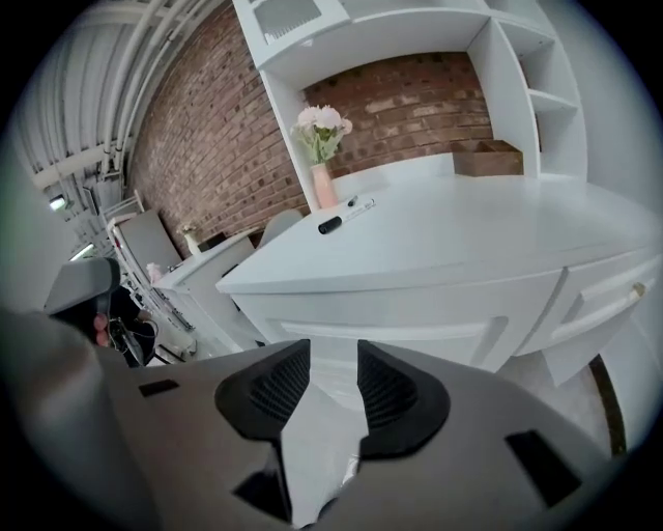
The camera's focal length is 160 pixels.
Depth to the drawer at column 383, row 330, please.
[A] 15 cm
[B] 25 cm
[A]

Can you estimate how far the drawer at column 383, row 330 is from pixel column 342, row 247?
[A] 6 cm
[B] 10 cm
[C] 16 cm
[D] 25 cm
[B]

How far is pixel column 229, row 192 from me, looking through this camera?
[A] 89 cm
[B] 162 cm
[A]

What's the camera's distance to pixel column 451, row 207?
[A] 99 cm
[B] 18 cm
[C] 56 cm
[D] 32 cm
[B]

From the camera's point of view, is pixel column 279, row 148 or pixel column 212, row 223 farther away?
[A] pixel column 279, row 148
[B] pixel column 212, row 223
[B]

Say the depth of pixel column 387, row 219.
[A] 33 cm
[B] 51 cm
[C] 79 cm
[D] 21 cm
[D]

